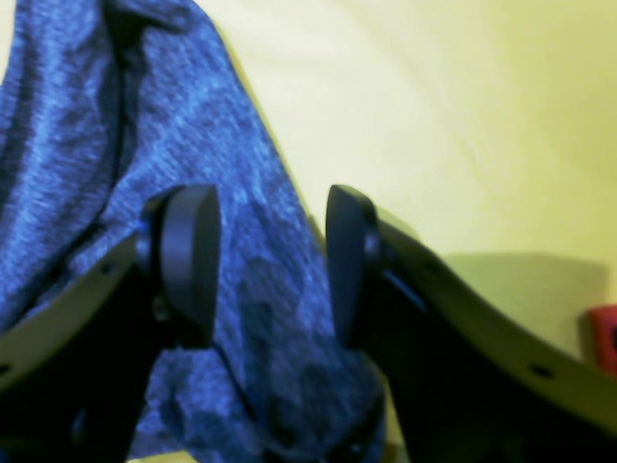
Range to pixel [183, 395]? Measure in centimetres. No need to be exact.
15
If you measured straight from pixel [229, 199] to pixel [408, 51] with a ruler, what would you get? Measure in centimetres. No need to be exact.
8
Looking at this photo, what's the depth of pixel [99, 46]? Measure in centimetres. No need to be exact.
13
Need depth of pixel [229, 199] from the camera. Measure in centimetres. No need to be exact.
14
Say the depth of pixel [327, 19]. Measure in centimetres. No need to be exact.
13
